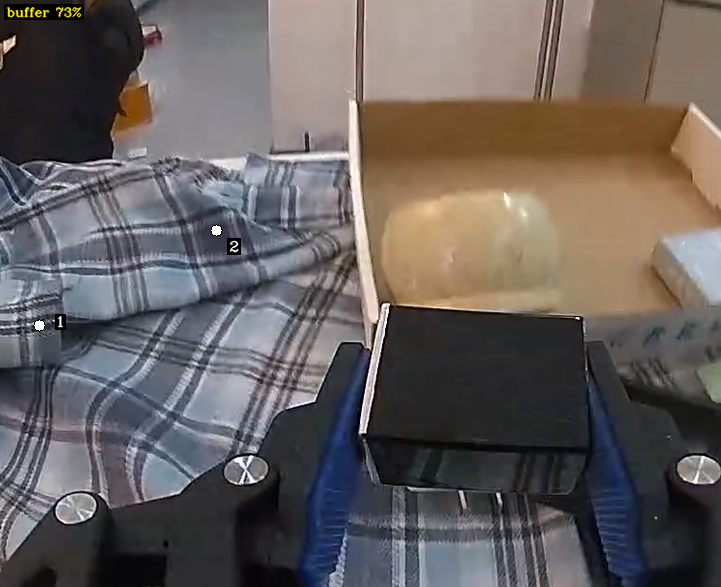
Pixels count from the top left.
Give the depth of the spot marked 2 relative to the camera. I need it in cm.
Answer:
~30.6 cm
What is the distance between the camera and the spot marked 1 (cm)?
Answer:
~22.2 cm
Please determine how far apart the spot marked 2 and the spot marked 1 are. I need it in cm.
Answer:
~11.3 cm
